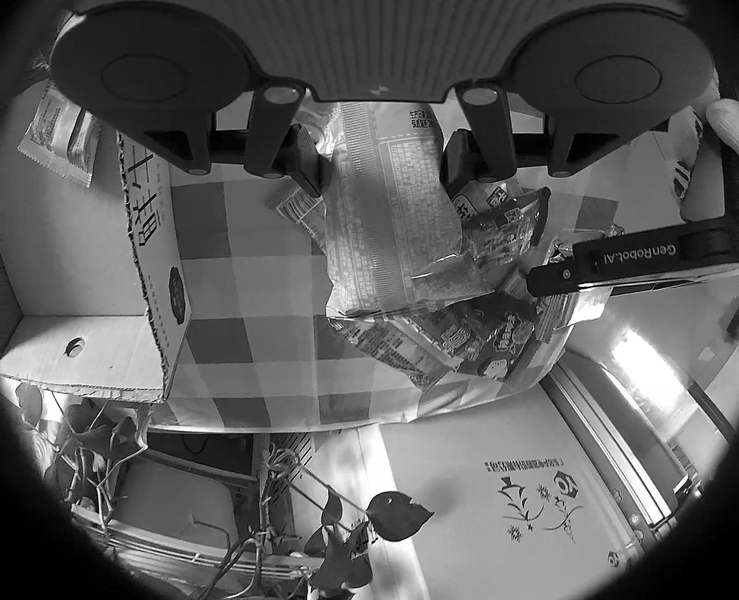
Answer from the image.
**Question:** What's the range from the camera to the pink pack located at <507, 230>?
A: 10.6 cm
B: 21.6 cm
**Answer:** B

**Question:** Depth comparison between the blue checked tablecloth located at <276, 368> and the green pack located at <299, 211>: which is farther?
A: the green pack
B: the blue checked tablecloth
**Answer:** B

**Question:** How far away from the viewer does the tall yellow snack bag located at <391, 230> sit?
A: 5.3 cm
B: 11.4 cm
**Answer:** B

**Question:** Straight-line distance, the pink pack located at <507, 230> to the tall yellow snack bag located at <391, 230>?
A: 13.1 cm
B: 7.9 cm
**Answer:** A

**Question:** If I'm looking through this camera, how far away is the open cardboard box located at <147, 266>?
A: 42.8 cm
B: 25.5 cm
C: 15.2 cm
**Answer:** C

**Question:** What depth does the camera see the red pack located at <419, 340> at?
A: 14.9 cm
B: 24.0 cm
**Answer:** B

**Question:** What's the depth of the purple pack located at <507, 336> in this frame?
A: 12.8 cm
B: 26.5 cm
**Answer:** B

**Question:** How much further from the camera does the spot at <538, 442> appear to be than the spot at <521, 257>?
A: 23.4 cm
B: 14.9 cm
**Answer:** A

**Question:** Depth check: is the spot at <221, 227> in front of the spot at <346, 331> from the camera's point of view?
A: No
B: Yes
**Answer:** B

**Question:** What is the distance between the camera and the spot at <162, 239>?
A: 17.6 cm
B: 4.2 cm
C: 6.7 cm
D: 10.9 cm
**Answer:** A

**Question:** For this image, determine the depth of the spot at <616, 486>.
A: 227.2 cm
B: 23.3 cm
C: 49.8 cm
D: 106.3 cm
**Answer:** C

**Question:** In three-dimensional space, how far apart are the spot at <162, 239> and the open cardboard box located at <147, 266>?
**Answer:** 3.0 cm

